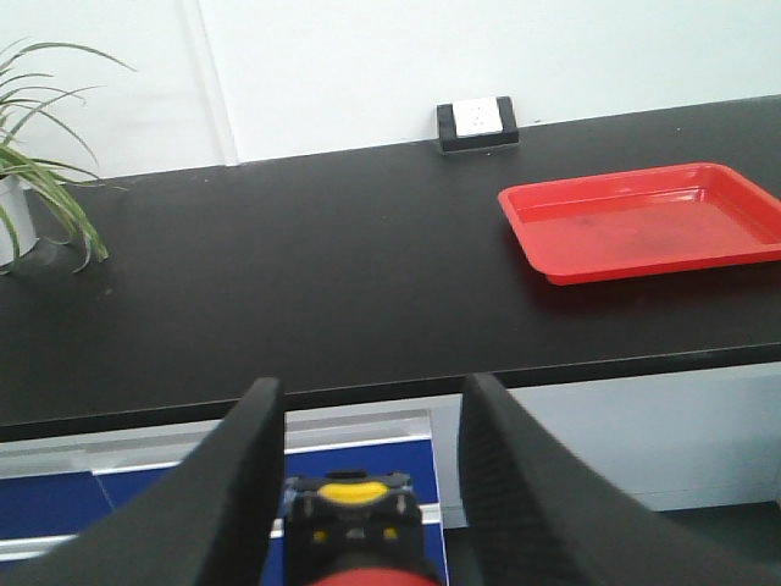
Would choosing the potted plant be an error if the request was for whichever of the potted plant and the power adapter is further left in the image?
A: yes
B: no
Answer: B
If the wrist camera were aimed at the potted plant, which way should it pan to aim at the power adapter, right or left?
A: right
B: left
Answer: A
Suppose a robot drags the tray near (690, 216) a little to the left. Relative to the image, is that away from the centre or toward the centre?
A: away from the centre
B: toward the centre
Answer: B
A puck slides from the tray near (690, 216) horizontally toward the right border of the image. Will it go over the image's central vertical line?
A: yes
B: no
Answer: B
